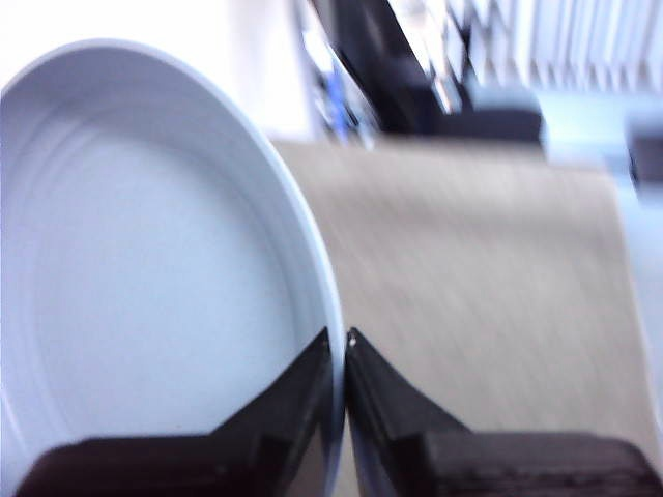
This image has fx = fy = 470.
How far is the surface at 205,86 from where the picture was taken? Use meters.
That's 0.140 m.
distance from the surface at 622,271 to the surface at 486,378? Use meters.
Close to 0.230 m.
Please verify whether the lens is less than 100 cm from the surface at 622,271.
Yes
